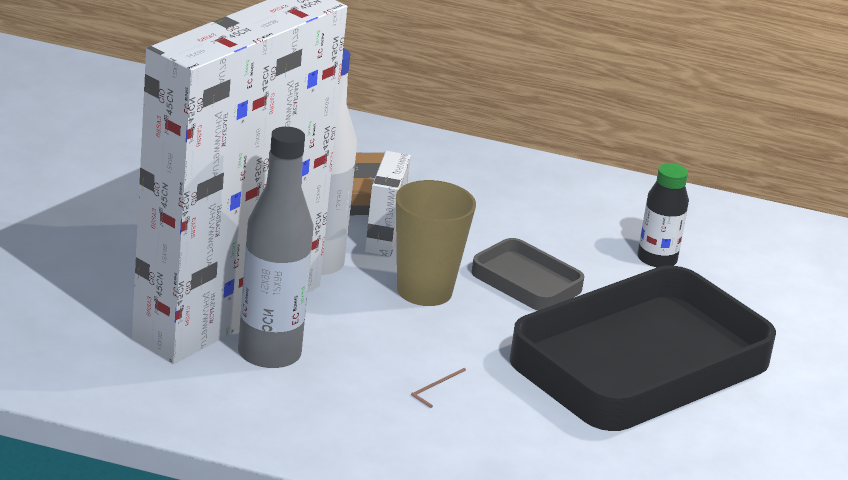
**If I'm looking through this camera, how far away is the hex key seen at column 433, row 384?**
Estimated at 2.18m.

**Estimate how far the surface at column 269, row 210 lies from the tray seen at column 527, row 273 in the physical scene.**
Roughly 0.36m in a straight line.

**How far off is the bottle seen at column 664, row 217 from whoever took this picture?**
2.37m, roughly.

**What is the distance between the camera and the box seen at column 226, row 159?**
Somewhere near 2.10m.

**Distance of the surface at column 621, row 393 from camera < 0.95m? Reply YES or NO.**
NO

**The tray seen at column 527, row 273 is how far from the camera?**
2.36m.

